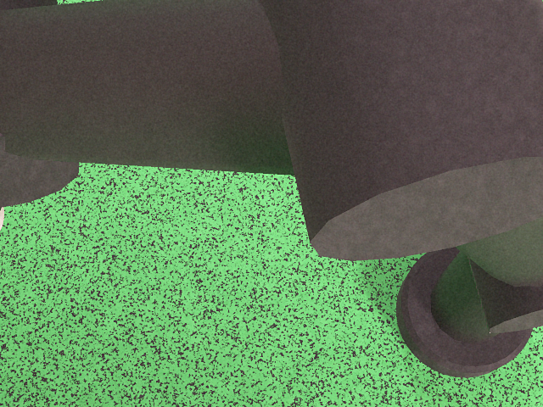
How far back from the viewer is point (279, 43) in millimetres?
219

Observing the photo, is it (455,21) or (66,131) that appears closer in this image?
(455,21)

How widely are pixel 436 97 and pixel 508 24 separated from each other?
0.091 feet

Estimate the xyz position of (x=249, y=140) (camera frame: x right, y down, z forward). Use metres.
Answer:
(-0.006, -0.017, 0.235)

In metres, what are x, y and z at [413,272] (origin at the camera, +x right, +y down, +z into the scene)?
(0.102, 0.050, 0.619)

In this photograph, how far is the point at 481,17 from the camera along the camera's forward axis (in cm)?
19.4

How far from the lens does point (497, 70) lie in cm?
18.9

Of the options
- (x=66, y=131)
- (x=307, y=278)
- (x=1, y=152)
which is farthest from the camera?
(x=307, y=278)

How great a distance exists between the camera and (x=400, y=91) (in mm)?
190

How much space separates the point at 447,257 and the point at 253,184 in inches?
6.34

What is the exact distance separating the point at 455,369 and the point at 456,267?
107mm

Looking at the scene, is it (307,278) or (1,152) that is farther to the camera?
(307,278)

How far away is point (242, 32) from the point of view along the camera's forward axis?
0.229m

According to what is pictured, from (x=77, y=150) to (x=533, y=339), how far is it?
45.3cm

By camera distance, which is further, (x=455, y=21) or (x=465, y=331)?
(x=465, y=331)

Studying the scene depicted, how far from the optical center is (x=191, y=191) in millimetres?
674

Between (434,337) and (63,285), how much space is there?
0.278 m

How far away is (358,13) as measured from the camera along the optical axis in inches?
7.82

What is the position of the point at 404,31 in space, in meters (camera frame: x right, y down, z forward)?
(0.030, -0.039, 0.193)

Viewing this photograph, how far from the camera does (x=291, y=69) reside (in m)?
0.212

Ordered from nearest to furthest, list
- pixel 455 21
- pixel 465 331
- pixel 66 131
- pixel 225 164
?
pixel 455 21
pixel 225 164
pixel 66 131
pixel 465 331

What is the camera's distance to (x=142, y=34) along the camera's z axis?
25.2 cm

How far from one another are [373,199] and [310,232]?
0.086 ft
